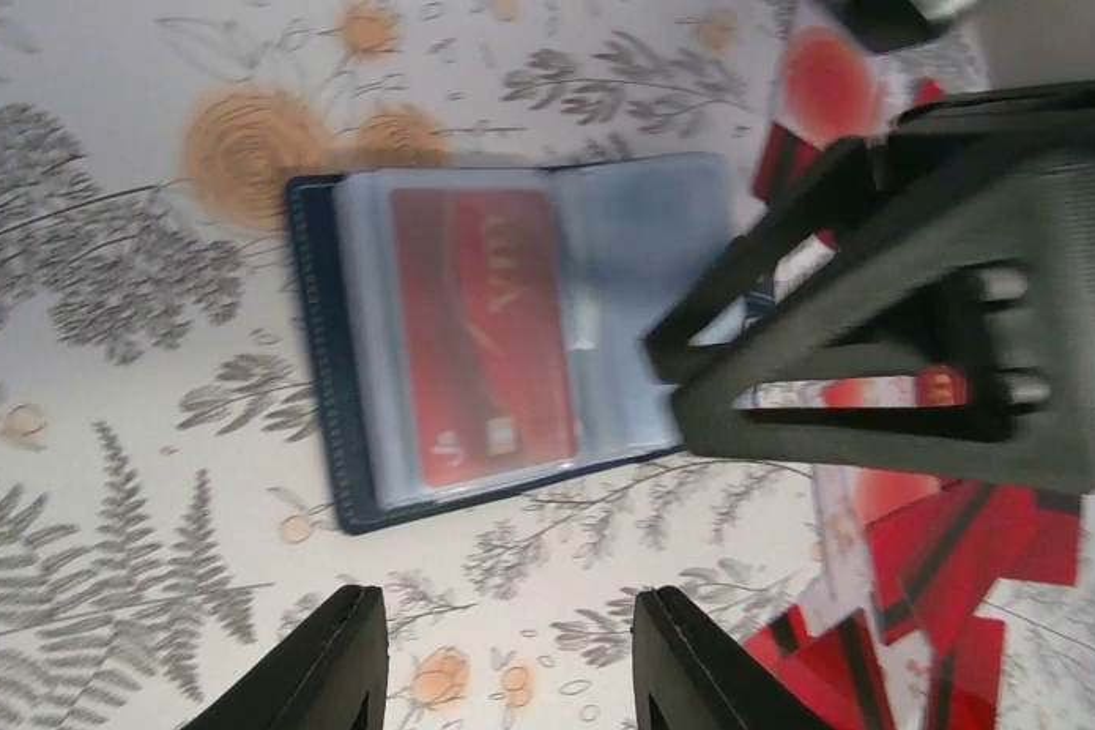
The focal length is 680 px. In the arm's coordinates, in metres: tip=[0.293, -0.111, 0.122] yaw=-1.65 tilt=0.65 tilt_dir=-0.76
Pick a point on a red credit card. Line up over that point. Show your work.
Red credit card: at (476, 235)
Going straight down, the gripper lands at: (348, 518)
Offset right in the image ≈ 0.036 m
Offset up in the image ≈ 0.083 m
Image right, in the arm's axes = (cos(yaw), sin(yaw)) = (cos(-1.65), sin(-1.65)) = (-0.079, -0.997)
Image up, in the arm's axes = (-sin(yaw), cos(yaw)) = (0.997, -0.079)
Move = offset right × image right + offset up × image up = 0.036 × (-0.079, -0.997) + 0.083 × (0.997, -0.079) = (0.080, -0.042) m
Target = tip + move = (0.293, -0.111) + (0.080, -0.042) = (0.373, -0.153) m
Length of the move = √(0.080² + (-0.042)²) = 0.090 m
Already lined up (within 0.02 m)? 0.090 ≥ 0.02, so no
